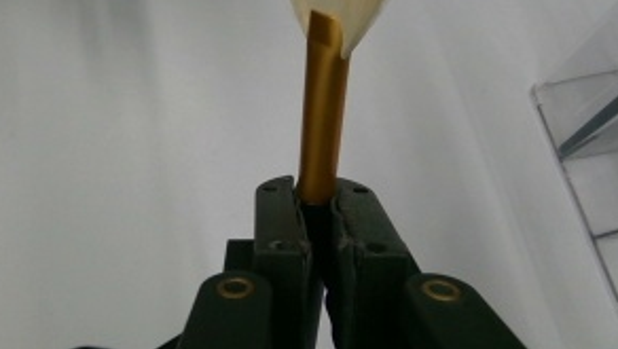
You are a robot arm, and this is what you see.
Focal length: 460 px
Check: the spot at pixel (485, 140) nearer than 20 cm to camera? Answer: No.
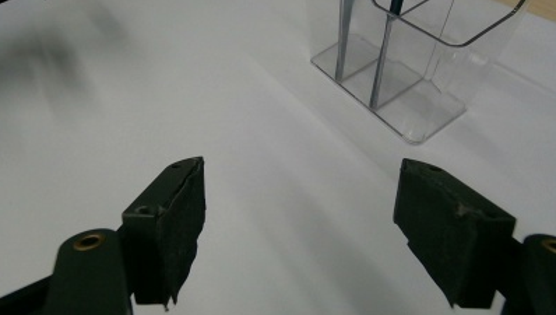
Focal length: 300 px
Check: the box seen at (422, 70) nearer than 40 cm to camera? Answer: Yes.
